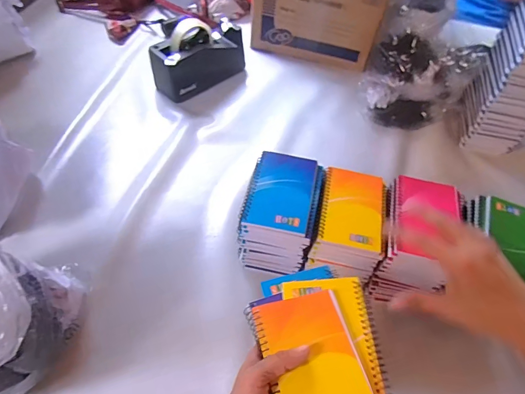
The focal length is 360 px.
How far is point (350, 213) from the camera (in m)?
0.489
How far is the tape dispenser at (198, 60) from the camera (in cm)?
74.5
